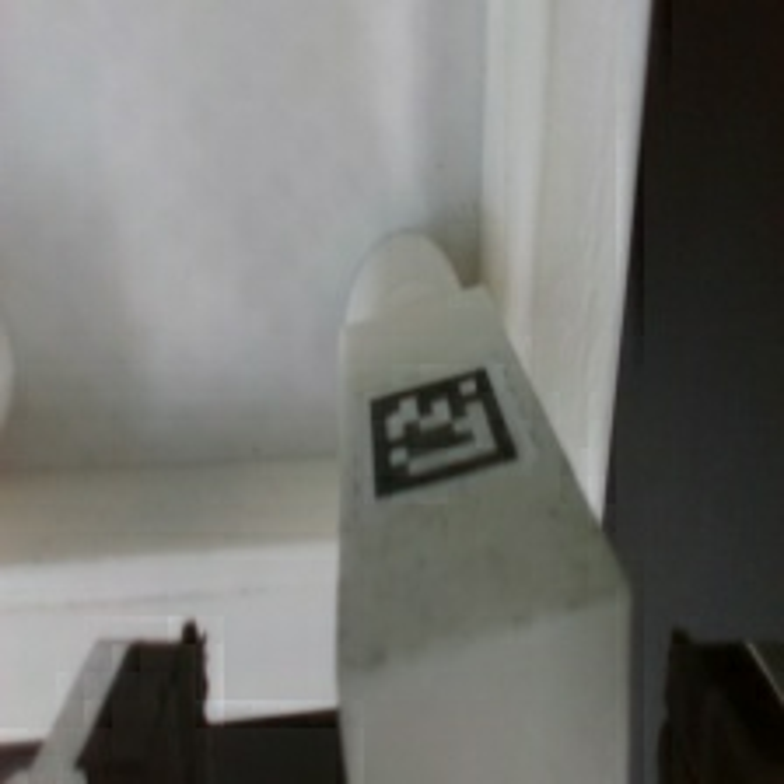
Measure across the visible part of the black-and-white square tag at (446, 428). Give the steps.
Real span ≈ 2.1 cm
Edge pixels: (375, 449), (503, 413)
Span in the image = √((503 - 375)² + (449 - 413)²) = 133 px
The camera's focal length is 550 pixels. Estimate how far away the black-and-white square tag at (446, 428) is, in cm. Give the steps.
Distance from the camera = focal length · real span / span in the image = 550 · 2.1 / 133 = 8.7 cm
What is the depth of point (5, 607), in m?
0.127
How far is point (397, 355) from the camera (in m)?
0.107
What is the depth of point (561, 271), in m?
0.125
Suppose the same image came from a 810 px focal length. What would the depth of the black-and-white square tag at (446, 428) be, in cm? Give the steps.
Distance from the camera = focal length · real span / span in the image = 810 · 2.1 / 133 = 12.8 cm
